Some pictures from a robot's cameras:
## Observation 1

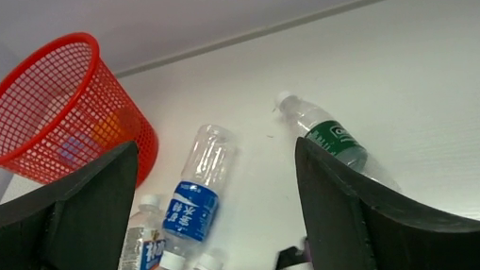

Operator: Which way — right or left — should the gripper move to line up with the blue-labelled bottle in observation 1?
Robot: left
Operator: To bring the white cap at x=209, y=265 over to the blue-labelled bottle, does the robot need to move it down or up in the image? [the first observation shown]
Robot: up
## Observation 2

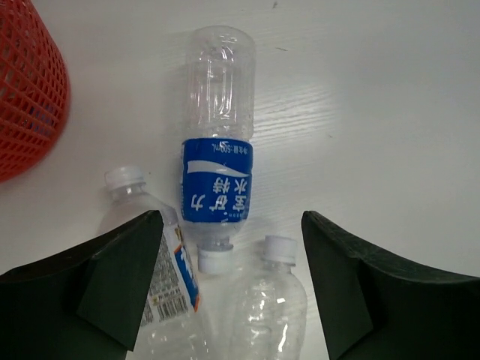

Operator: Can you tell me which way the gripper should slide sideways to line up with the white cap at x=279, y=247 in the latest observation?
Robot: right
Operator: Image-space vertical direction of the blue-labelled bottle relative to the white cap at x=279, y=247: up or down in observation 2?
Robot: up
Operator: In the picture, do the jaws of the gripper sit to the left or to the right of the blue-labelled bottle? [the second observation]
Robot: right
